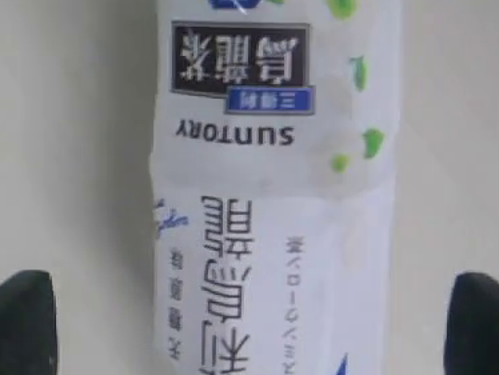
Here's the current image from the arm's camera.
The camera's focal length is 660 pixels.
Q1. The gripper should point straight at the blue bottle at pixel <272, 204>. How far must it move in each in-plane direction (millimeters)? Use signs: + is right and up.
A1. [+6, +8]

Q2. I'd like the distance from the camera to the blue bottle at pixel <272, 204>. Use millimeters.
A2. 142

